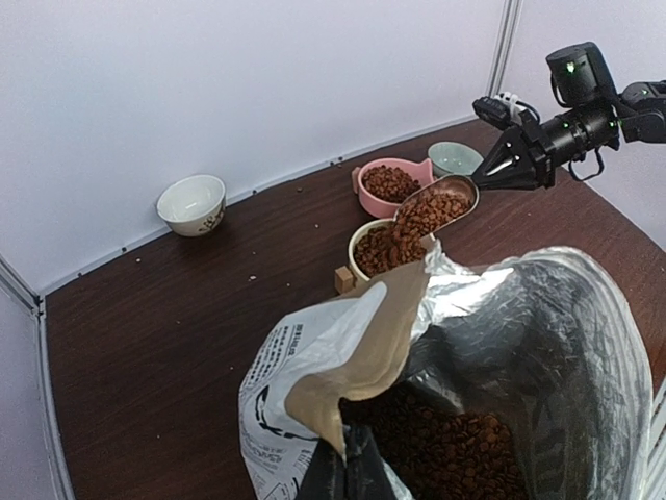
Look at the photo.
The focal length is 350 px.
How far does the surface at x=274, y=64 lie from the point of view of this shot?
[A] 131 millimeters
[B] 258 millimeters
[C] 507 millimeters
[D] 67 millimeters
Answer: [C] 507 millimeters
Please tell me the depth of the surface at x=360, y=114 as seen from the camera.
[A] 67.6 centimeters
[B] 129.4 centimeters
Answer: [A] 67.6 centimeters
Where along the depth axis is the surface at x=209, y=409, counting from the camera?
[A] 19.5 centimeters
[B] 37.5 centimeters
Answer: [B] 37.5 centimeters
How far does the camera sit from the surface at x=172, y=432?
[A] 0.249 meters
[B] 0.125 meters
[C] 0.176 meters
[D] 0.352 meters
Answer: [D] 0.352 meters
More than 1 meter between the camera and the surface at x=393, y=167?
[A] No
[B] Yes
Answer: [A] No
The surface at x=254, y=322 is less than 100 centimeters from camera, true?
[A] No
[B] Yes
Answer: [B] Yes
